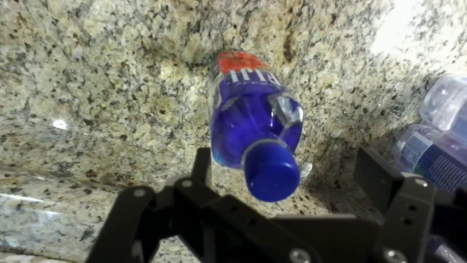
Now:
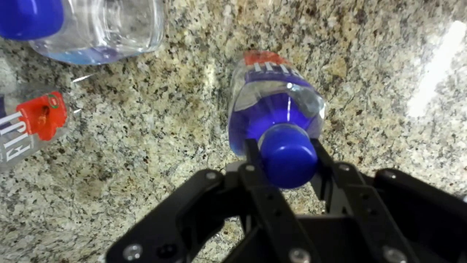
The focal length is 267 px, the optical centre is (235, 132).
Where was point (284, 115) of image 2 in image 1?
moved
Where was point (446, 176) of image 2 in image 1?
[423, 53]
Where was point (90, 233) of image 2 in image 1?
out of view
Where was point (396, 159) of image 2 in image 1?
[374, 22]
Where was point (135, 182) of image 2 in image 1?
[30, 23]
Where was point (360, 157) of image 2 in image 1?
[333, 15]
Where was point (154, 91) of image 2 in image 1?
out of view
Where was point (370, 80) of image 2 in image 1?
out of view
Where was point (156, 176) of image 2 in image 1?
[61, 16]
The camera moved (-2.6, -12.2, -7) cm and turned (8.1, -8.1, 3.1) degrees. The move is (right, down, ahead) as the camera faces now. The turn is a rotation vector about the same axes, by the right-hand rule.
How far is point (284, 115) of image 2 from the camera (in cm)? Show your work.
In image 1: it moved, so can't triangulate
Depth by eye ≈ 16.2 cm
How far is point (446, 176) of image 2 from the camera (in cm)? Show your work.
In image 1: (423, 53)
Lens distortion: small
Without the rotation = (423, 53) rotated by (-8.1, 8.1, -3.1) degrees = (473, 74)
Disparity in y = 74 − 176 = -102 px
Pixels from centre = 74 − 132 = -58 px
Depth = (focal length × move down − pixels from centre × move ahead) ÷ disparity = (267 × (-12.2) − (-58) × (-7)) ÷ (-102) = (-3257.4 − 406) ÷ (-102) = -3663.4 ÷ (-102) = 35.9 cm
